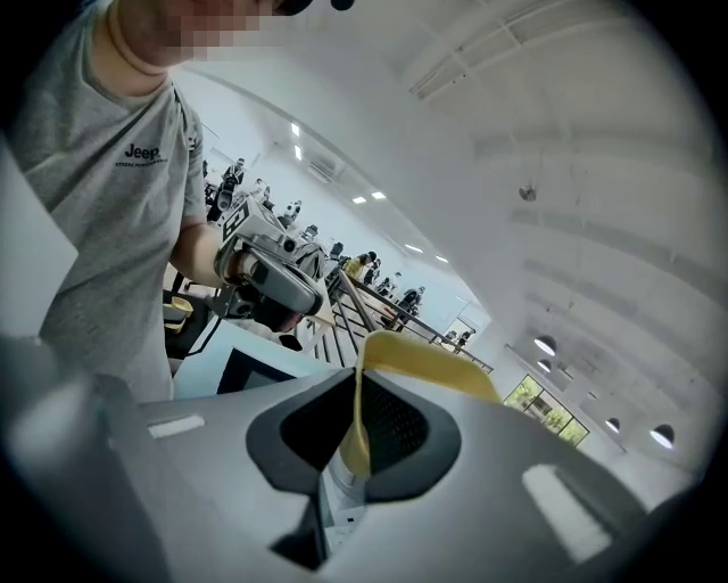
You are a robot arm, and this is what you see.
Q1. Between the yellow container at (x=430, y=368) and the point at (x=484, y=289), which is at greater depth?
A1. the point at (x=484, y=289)

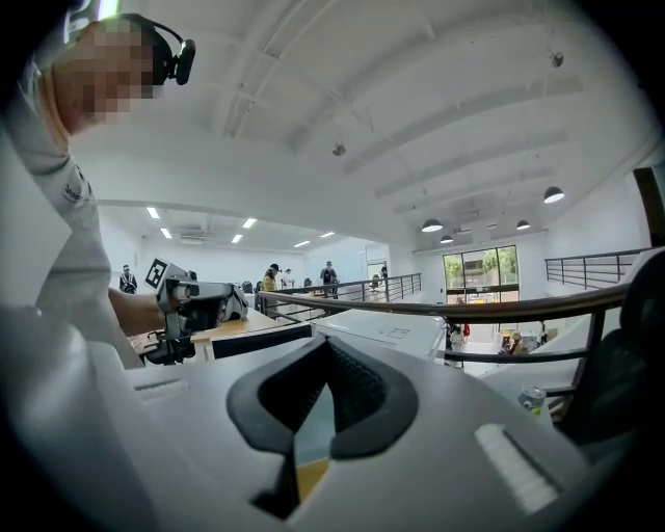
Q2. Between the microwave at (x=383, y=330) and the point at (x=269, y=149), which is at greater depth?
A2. the point at (x=269, y=149)

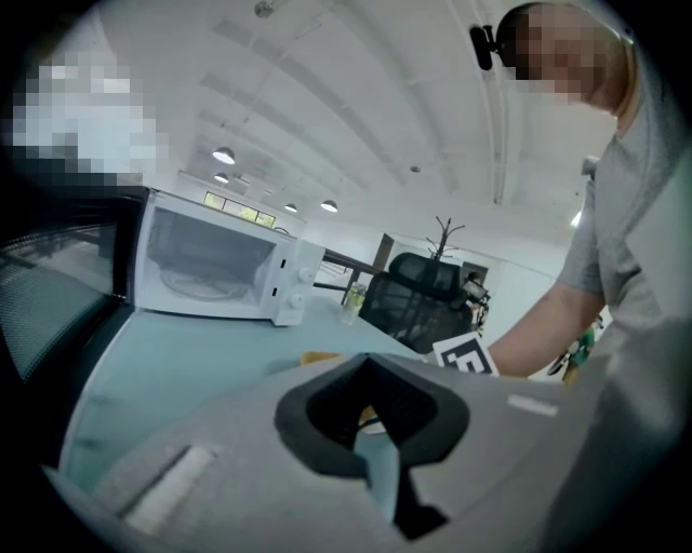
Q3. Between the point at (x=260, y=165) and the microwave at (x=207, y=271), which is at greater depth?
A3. the point at (x=260, y=165)

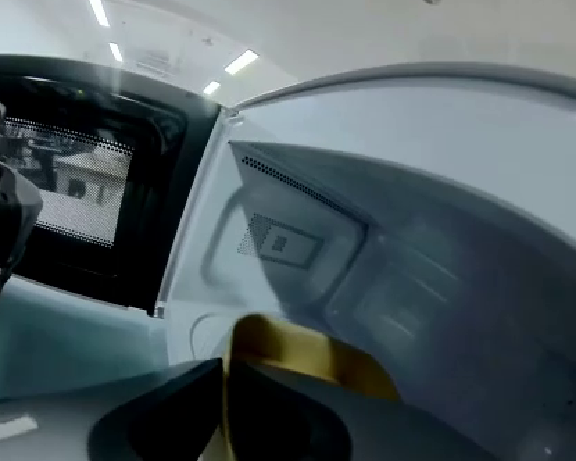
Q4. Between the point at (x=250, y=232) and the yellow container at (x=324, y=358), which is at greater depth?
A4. the point at (x=250, y=232)

